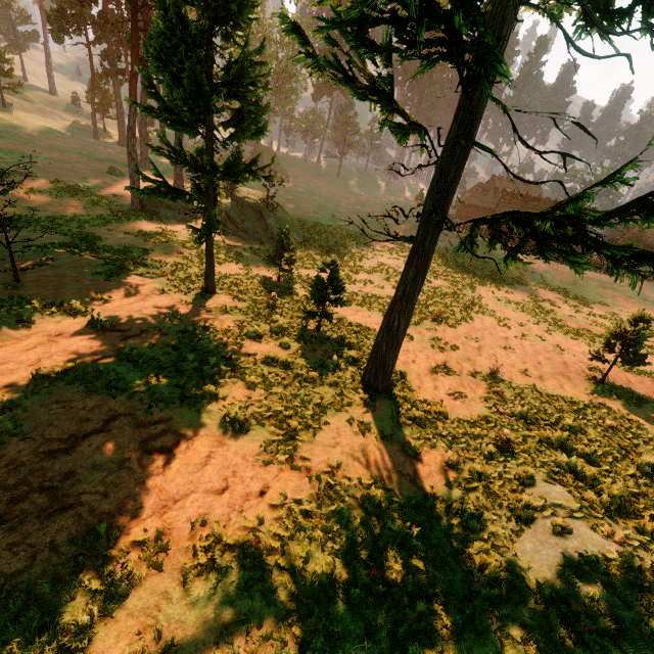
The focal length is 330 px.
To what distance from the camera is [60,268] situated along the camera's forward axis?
14.2 meters

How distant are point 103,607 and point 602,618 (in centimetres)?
751

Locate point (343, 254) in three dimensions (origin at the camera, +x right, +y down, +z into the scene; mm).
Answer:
(1545, -6602, 29969)

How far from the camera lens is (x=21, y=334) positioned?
985 centimetres

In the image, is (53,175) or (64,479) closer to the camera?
(64,479)

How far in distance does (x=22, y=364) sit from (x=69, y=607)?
6922 millimetres

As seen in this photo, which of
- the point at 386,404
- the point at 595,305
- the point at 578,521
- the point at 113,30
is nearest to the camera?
the point at 578,521

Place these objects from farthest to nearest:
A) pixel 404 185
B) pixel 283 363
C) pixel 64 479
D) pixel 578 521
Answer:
pixel 404 185, pixel 283 363, pixel 578 521, pixel 64 479

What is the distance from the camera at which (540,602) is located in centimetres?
564

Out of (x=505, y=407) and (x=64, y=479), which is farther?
(x=505, y=407)

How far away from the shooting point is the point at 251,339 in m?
12.6

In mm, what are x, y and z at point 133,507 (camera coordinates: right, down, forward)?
(-3528, 3286, 5957)

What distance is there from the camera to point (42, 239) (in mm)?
18016

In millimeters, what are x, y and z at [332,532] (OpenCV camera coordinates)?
(109, 3982, 6324)

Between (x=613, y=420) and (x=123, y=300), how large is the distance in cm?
1954

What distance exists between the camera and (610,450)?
33.8 ft

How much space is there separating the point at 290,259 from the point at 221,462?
50.8ft

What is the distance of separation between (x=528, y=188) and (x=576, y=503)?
75.9 meters

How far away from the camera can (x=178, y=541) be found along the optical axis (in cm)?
564

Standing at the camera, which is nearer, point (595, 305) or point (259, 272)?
point (259, 272)

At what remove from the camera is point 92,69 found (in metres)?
45.9

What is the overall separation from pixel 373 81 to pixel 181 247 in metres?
16.9

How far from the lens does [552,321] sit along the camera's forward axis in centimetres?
2258
